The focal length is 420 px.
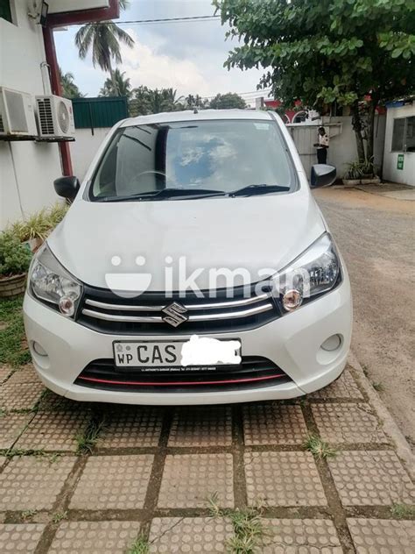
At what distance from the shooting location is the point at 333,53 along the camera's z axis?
32.2ft

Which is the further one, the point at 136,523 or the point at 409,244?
the point at 409,244

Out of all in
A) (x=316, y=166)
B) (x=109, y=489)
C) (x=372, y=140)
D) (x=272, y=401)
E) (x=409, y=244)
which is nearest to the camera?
(x=109, y=489)

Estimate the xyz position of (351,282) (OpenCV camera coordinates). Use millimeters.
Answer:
(1473, 58, 4332)

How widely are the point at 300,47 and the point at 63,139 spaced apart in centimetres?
679

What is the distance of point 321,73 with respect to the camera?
1121 cm

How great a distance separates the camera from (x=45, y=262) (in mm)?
2148

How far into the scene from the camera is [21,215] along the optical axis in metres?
5.47

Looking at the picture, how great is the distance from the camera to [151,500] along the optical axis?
174cm

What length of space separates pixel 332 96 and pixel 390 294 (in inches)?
321

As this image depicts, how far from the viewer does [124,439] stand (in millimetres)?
2094

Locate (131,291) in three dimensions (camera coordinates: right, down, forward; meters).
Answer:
(-0.33, 0.06, 1.84)

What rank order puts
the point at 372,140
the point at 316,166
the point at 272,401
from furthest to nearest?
the point at 372,140 → the point at 316,166 → the point at 272,401

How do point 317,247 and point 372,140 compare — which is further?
point 372,140

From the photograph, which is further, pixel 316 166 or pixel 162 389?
pixel 316 166

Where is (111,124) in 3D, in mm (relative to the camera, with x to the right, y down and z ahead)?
(-2734, -4333, 12078)

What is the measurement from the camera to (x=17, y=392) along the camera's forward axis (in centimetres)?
254

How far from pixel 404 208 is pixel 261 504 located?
8.27 meters

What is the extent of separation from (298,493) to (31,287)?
5.18 ft

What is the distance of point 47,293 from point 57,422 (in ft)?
2.37

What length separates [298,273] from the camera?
1.92 m

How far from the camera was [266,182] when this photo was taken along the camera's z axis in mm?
2721

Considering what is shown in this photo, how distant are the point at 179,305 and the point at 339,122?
44.0 ft
